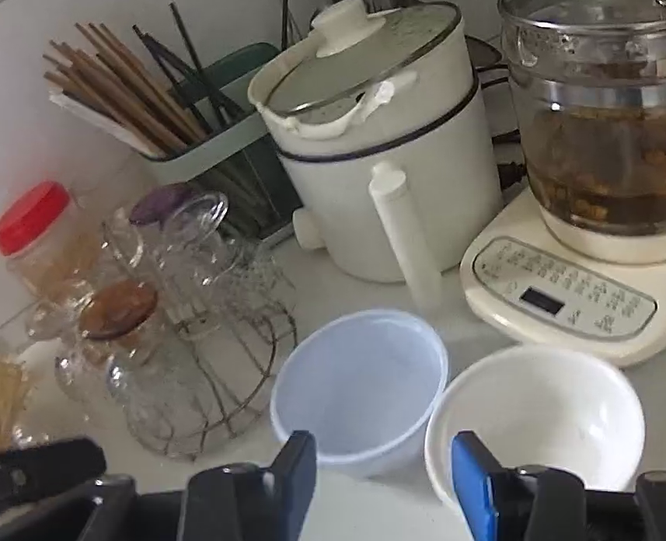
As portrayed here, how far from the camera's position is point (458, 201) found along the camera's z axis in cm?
42.5

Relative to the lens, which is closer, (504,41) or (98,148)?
(504,41)

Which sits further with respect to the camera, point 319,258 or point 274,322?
point 319,258

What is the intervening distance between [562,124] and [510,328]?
13.4cm

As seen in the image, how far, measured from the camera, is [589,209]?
34.1 cm

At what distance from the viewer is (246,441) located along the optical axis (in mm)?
408

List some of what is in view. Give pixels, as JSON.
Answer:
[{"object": "glass kettle", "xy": [621, 137]}]

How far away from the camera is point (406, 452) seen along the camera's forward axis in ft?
1.046

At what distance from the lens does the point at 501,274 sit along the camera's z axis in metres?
0.390

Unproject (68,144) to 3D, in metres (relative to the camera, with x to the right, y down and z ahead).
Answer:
(-0.277, -0.134, 0.547)

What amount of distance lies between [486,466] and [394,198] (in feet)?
0.855

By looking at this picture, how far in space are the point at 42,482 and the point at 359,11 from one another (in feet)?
1.181

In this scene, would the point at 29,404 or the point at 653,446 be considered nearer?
the point at 653,446

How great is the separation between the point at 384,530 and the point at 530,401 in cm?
11.8

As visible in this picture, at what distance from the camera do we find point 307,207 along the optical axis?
1.562 feet

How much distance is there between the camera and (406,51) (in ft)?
1.168

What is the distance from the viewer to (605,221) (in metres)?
0.338

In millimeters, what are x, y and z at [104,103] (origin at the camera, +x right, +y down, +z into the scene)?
(-200, -146, 460)
